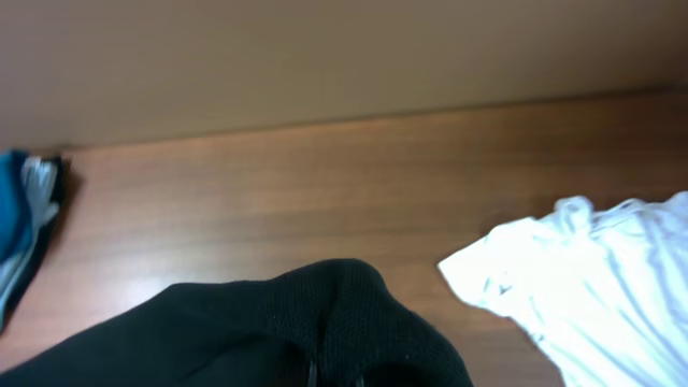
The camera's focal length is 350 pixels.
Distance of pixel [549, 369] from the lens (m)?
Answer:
0.454 m.
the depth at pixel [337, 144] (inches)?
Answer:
Approximately 25.7 in.
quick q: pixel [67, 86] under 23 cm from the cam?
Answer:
Nope.
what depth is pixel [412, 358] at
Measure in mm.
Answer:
Pixel [412, 358] sits about 72 mm away.
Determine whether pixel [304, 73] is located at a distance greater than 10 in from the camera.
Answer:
Yep.
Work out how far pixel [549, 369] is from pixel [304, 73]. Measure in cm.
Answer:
The distance is about 54.5 cm.
